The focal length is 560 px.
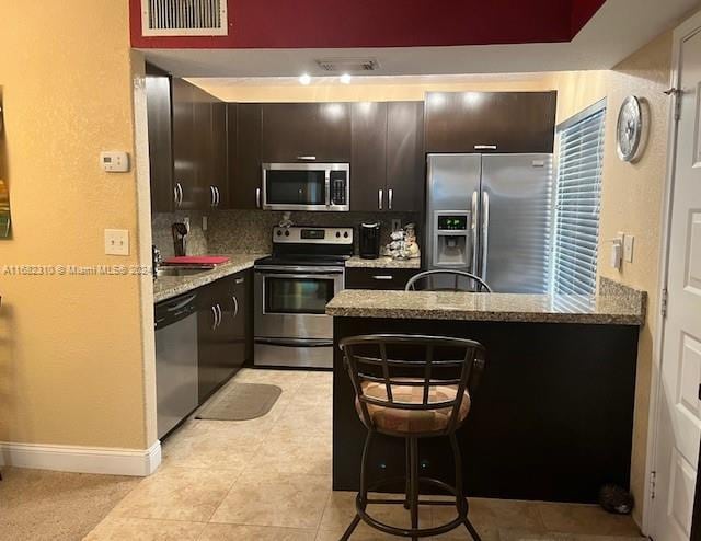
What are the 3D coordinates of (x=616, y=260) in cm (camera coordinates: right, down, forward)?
(122, -5, 258)

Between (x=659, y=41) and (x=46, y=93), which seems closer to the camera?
(x=659, y=41)

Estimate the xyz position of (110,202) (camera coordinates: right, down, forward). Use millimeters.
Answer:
(-1138, -324, 2664)

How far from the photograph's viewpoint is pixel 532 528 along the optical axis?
232 centimetres

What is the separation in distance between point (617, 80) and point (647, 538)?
2.00 metres

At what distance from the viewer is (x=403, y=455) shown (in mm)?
2566

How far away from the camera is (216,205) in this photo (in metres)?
4.39

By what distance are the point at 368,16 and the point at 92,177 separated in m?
1.47

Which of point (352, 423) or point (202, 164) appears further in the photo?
point (202, 164)

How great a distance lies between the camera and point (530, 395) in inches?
97.4

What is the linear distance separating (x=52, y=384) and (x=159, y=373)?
512 millimetres

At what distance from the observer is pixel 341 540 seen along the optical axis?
2.15 m

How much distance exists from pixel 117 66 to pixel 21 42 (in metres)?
0.48

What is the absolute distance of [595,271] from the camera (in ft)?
10.9

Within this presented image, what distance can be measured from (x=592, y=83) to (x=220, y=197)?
2799 millimetres

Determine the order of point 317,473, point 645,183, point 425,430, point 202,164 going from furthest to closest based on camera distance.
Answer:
1. point 202,164
2. point 317,473
3. point 645,183
4. point 425,430

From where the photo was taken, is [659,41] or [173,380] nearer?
[659,41]

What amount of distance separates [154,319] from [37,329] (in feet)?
1.81

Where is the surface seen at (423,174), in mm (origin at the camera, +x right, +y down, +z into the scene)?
(582, -766, 4496)

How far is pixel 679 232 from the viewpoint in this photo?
2.02m

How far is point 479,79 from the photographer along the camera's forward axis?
466cm

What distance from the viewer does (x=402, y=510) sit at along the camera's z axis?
244 cm

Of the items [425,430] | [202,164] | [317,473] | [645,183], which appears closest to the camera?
[425,430]
